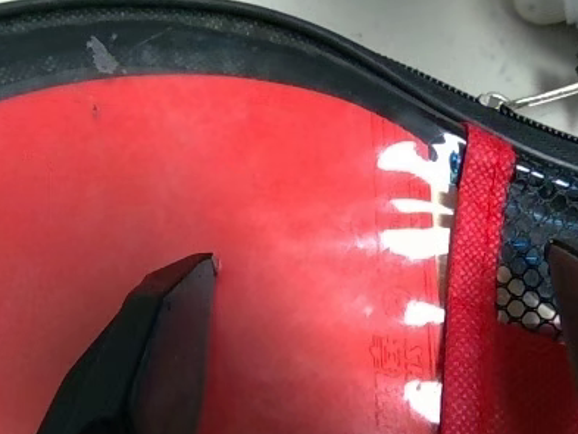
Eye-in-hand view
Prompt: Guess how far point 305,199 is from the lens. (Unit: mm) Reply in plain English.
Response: Measured from the camera, point 305,199 is 144 millimetres away.

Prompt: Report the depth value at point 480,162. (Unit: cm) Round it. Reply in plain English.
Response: In camera coordinates, point 480,162 has a depth of 14 centimetres.

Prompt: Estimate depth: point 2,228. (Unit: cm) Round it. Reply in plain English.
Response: The range from the camera to point 2,228 is 14 centimetres.

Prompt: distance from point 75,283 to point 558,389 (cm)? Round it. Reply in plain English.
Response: The actual distance between point 75,283 and point 558,389 is close to 11 centimetres.

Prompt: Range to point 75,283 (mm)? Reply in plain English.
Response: The camera is separated from point 75,283 by 133 millimetres.

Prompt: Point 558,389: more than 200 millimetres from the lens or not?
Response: No

